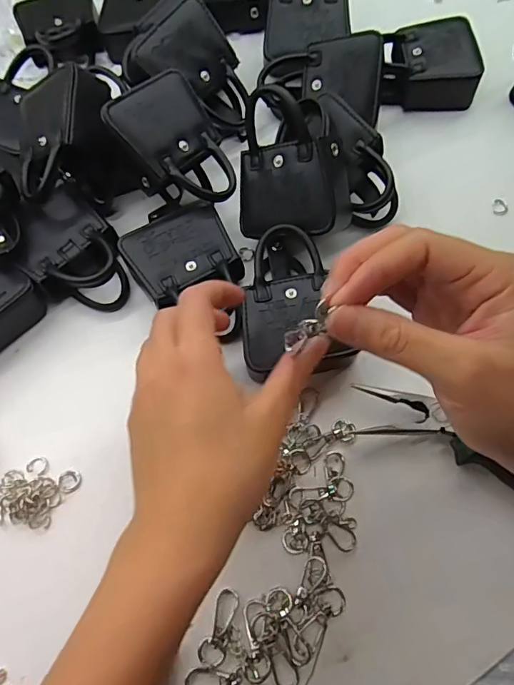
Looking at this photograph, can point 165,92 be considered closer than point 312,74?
Yes

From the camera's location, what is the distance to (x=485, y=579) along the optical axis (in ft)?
0.90

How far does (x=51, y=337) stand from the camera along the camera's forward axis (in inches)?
14.04

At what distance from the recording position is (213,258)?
1.099 feet

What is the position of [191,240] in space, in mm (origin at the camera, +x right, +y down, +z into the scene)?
(-46, -73, 340)

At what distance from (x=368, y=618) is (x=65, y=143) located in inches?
14.31

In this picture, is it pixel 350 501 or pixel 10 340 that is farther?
pixel 10 340

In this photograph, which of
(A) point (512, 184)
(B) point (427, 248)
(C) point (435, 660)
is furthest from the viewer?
(A) point (512, 184)

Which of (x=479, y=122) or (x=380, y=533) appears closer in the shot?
(x=380, y=533)

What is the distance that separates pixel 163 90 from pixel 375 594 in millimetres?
360

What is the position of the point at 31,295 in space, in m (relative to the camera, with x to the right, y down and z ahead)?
(-0.161, -0.034, 0.341)

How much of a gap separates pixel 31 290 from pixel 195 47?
231mm

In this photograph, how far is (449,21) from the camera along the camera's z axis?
41.6 centimetres

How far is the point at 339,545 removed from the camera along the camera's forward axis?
0.29 m

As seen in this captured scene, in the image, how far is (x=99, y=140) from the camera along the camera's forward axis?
0.35 m

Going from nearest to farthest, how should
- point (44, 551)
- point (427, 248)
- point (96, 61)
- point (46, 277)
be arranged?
point (427, 248), point (44, 551), point (46, 277), point (96, 61)

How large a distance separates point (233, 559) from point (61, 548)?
109mm

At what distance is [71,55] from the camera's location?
0.45 metres

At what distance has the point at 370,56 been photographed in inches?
14.55

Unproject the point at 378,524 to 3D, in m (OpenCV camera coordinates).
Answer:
(0.074, 0.111, 0.292)

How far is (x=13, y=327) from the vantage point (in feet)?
1.13

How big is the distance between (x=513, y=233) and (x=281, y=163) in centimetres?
19.3

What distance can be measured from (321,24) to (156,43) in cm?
14.7
